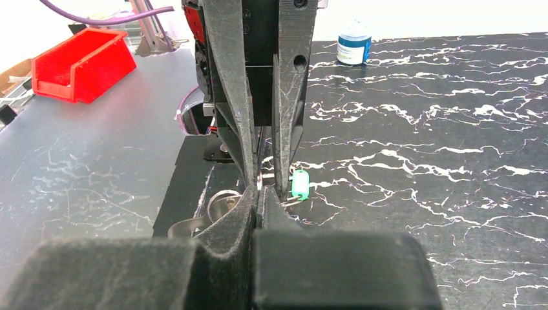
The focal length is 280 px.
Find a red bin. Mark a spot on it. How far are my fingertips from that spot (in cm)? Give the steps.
Where the fingertips would meet: pixel (259, 191), depth ≈ 14.9 cm
Red bin: pixel (79, 69), depth ≈ 51.4 cm
Forward = object depth - fingertip depth = 51.4 - 14.9 = 36.5 cm
Right of the fingertips ≈ -35.4 cm
Down from the fingertips ≈ -18.2 cm
Total distance = √(forward² + right² + down²) = √(36.5² + (-35.4)² + (-18.2)²) = 54.0 cm
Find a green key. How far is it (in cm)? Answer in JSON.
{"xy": [301, 179], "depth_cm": 38.1}
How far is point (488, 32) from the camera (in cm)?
62.1
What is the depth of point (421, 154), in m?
0.398
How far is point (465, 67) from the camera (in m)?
0.530
